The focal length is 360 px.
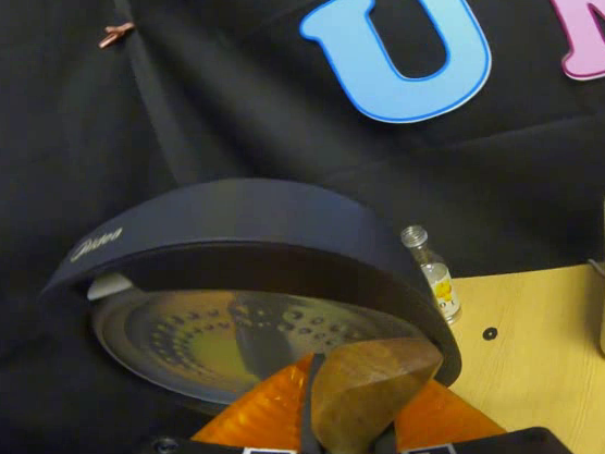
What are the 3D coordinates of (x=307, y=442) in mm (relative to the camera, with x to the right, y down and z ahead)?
(-1, 70, 81)

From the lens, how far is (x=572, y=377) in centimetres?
30.5

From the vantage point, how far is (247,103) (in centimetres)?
74.1

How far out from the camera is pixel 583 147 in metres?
0.45

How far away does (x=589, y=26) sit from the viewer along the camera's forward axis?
13.03 inches

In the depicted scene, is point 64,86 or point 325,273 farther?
point 64,86

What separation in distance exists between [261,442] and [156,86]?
980 millimetres

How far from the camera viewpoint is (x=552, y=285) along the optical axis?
1.548 feet

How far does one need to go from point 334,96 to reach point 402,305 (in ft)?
2.00

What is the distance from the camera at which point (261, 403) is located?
104mm

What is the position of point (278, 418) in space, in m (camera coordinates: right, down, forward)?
(-0.009, 0.068, 0.094)

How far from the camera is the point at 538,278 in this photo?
0.51 m

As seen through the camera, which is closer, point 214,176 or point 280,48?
point 280,48

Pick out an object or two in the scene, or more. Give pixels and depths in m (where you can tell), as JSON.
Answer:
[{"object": "lid", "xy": [255, 279], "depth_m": 0.119}, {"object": "spoon", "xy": [374, 393], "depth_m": 0.092}, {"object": "small bottle", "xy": [435, 273]}, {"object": "table", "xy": [547, 388], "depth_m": 0.316}]

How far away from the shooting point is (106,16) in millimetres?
755

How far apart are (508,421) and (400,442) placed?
0.38 metres

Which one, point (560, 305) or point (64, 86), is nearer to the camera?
point (560, 305)
